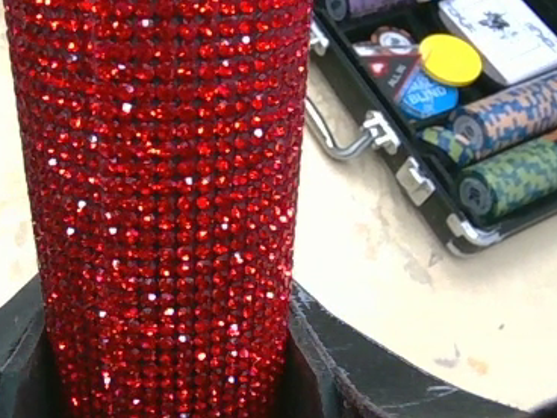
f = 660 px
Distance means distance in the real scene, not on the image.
Q1. Next, the distance between the spot at (416, 105) and the spot at (220, 150).
A1. It comes to 46.3 cm.

Q2. the depth at the spot at (117, 29)?
A2. It's 6.4 cm away.

Q3. From the camera, how far is the spot at (0, 167)?
A3. Looks like 43.1 cm.

Q4. is the camera less than 4 cm away from the spot at (220, 150)
True or false?
A4. False

